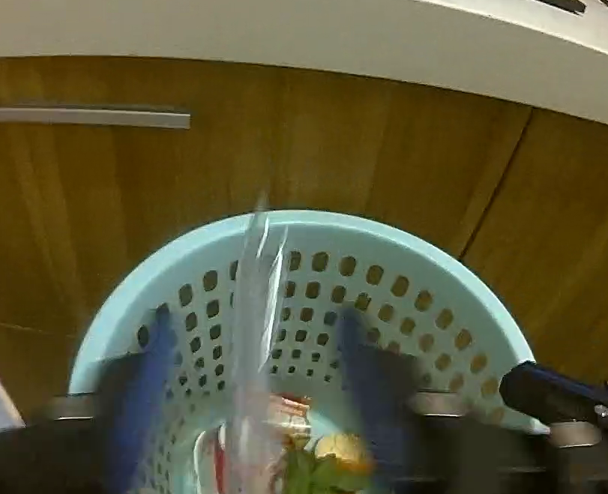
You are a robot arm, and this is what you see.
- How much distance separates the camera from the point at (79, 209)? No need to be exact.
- Looks like 328 millimeters.
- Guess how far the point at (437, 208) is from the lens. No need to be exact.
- 345 millimeters from the camera.
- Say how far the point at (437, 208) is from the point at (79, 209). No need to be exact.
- Straight line: 277 millimeters.
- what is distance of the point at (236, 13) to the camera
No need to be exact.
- Close to 211 millimeters.
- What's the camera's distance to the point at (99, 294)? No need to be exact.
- That's 409 millimeters.
